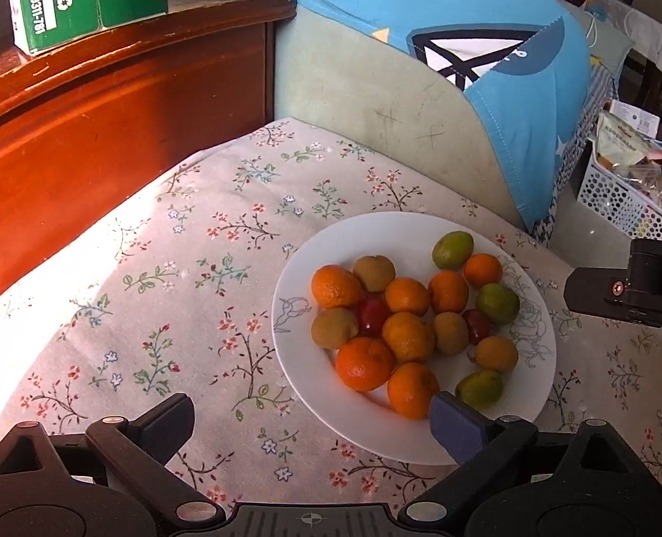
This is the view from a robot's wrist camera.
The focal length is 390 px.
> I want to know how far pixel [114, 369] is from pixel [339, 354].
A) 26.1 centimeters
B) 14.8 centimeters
B
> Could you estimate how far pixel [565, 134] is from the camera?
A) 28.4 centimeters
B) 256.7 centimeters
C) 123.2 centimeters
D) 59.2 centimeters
A
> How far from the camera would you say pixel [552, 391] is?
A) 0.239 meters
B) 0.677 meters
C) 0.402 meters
A
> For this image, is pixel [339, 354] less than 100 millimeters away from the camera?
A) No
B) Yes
A
